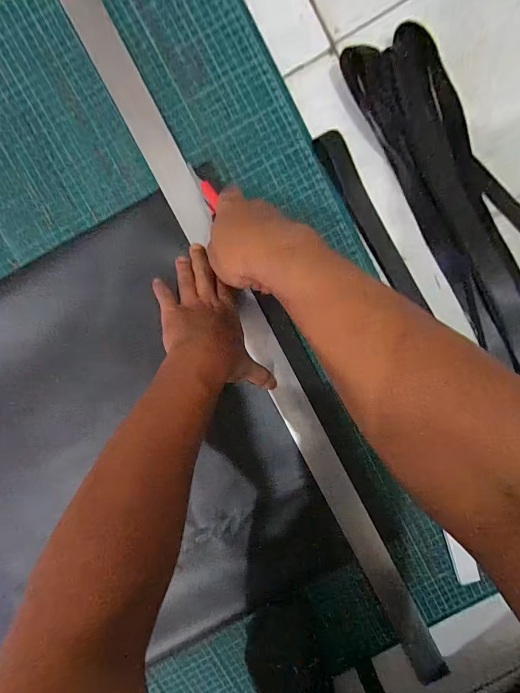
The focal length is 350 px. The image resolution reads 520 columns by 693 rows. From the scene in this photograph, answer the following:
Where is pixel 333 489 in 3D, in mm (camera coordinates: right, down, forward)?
(92, 187, 416)

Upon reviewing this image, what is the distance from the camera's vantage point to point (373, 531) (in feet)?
1.348

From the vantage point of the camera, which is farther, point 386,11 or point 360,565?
point 386,11

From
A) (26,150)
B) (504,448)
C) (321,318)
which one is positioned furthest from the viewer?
(26,150)

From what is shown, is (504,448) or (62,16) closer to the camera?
(504,448)

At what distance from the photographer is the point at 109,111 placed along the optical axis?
0.456 m

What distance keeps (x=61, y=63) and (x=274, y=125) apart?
246 millimetres

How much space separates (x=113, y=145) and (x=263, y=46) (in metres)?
0.201

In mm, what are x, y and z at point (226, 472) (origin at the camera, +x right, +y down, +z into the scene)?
(-43, 168, 424)

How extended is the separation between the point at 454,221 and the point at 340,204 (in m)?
0.131

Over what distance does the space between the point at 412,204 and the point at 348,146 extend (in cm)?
9.8

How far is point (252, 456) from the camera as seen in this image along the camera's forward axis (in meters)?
0.425

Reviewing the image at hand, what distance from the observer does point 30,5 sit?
1.527 feet

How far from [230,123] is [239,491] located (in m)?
0.433

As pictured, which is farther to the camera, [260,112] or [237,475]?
[260,112]

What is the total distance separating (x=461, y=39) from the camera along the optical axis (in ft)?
1.617

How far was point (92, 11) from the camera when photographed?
46.5cm

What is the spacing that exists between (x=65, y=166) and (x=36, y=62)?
110mm

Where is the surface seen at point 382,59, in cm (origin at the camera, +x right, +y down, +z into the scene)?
(13.0, -29.2, 45.8)

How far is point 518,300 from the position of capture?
0.423 meters

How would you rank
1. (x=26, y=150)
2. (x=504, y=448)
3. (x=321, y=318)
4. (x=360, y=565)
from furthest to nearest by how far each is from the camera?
1. (x=26, y=150)
2. (x=360, y=565)
3. (x=321, y=318)
4. (x=504, y=448)

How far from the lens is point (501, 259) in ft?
1.424

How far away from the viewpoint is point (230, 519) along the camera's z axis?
1.349 ft
